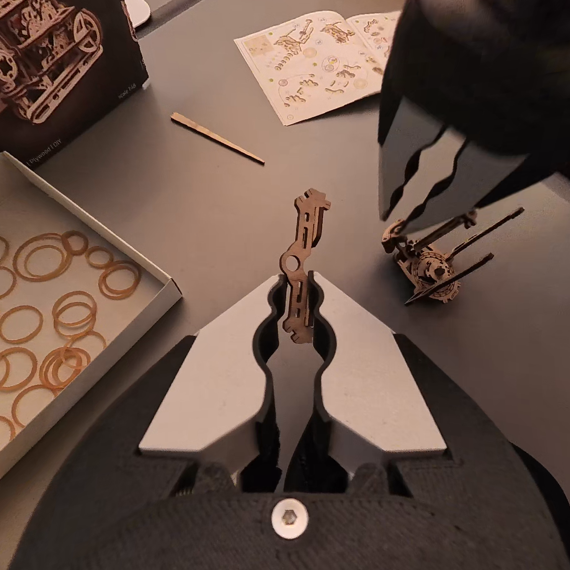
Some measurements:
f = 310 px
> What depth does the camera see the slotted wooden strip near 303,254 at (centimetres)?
15.1 cm.
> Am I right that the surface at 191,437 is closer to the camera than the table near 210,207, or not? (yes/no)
Yes.
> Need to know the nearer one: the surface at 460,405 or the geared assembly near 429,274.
The surface at 460,405.
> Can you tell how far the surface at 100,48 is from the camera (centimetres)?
28.1 cm.
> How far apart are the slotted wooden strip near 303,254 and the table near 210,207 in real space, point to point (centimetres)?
16.0 cm.
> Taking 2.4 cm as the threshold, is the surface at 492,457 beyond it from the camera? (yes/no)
Yes.
